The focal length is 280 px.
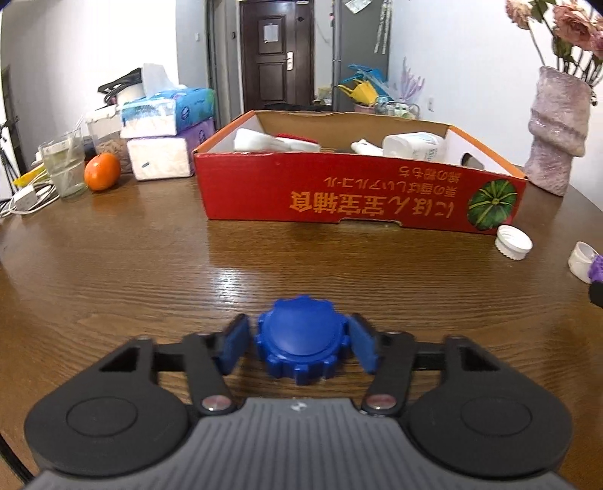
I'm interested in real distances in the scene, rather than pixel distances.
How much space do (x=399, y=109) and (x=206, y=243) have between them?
1.820 metres

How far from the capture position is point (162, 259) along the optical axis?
0.225m

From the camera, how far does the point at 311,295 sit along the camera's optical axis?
7.63 inches

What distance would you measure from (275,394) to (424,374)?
84 mm

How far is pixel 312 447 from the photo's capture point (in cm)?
4.5

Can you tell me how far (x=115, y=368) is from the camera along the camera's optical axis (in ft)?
0.234

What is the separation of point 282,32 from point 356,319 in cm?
475.8

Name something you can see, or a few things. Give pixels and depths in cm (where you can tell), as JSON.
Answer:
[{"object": "glass", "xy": [66, 166]}, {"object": "blue notched bottle cap", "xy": [302, 339], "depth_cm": 13.3}, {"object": "wooden table", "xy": [151, 271], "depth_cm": 21.3}, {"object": "red cardboard box", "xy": [358, 196], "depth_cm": 24.1}]

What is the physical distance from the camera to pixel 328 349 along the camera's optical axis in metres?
0.130

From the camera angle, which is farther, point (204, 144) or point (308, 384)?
point (204, 144)

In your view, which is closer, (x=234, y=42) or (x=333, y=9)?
(x=333, y=9)

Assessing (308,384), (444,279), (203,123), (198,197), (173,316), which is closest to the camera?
(308,384)

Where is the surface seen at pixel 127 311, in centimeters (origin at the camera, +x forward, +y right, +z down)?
(17.6, -12.7, 4.4)

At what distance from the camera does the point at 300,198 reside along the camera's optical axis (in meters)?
0.249

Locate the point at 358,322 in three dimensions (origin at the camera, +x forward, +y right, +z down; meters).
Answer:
(0.126, 0.027, 0.033)

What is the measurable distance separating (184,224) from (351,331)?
0.209 metres

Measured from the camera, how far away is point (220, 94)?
326.2cm

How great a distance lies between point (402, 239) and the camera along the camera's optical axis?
0.805ft
